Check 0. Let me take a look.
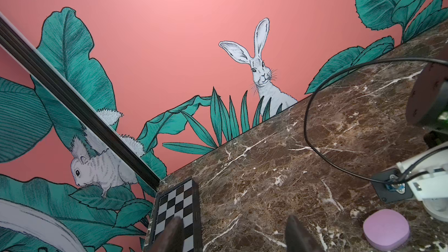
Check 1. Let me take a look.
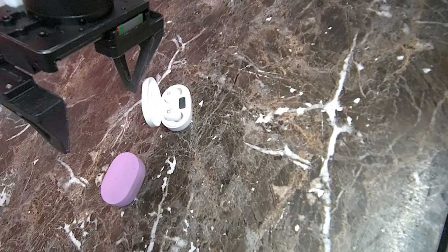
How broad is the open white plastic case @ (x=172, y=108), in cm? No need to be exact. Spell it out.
Six centimetres.
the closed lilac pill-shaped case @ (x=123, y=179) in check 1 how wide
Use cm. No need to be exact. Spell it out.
Four centimetres.
